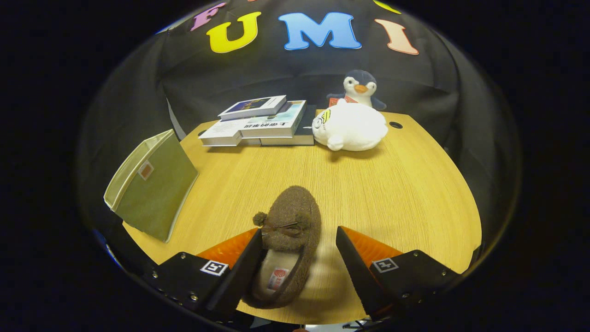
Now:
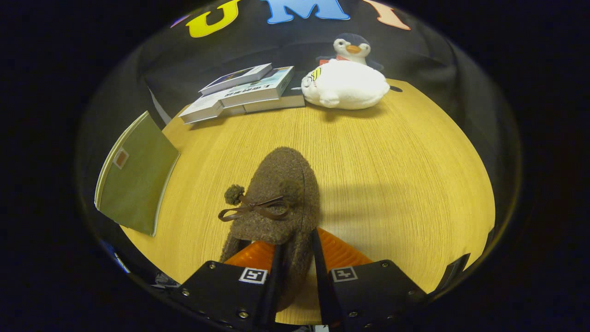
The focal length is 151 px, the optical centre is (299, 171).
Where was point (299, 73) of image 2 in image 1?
[310, 107]
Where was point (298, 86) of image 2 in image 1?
[309, 126]
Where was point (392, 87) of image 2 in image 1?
[392, 125]
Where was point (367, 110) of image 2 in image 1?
[366, 152]
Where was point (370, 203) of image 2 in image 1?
[359, 230]
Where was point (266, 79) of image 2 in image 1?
[282, 114]
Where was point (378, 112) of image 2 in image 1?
[376, 152]
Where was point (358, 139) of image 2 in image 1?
[355, 178]
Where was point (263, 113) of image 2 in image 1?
[277, 147]
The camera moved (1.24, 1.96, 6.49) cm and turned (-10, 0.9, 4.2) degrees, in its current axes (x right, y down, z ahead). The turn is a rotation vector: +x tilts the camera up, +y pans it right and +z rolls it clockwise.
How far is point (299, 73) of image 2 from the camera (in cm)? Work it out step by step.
Same point in image 1: (310, 107)
Lens distortion: too large to triangulate
Depth ≈ 42.2 cm
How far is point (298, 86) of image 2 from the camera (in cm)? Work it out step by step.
Same point in image 1: (309, 126)
Lens distortion: too large to triangulate
Depth ≈ 33.6 cm
